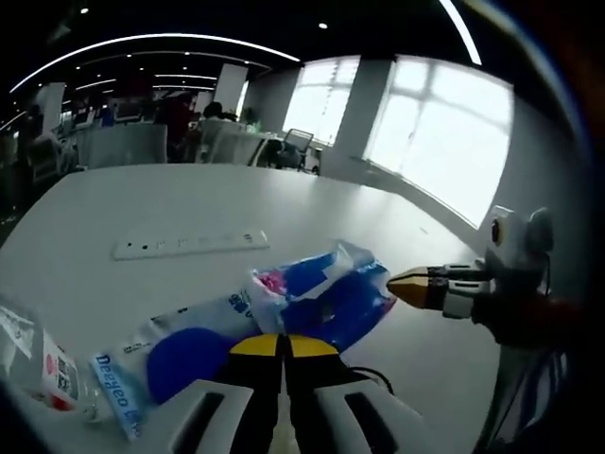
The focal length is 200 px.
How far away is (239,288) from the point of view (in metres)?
0.277

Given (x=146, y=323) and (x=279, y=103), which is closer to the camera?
(x=146, y=323)

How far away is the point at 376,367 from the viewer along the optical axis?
209mm

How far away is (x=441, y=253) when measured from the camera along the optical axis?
0.553 meters

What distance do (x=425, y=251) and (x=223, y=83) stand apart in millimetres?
5220

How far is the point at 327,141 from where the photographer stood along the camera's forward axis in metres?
3.038

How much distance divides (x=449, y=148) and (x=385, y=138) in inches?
35.83

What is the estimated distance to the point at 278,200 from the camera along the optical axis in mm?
548

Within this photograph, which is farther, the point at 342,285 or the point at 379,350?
the point at 379,350

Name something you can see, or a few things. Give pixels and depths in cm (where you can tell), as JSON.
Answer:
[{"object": "plastic bottle", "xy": [38, 365]}, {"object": "white power strip", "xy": [189, 244], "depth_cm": 32.4}]

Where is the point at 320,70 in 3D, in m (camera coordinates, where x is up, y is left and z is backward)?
(3.297, -0.491, -2.866)

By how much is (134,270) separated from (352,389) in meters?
0.331

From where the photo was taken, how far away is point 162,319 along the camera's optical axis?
0.182 meters

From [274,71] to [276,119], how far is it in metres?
1.562

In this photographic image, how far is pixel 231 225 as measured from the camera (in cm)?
39.9

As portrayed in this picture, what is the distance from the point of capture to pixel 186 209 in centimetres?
41.3

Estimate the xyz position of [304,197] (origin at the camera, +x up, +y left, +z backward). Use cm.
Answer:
(13.2, -2.8, -61.8)

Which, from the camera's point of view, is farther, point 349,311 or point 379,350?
point 379,350
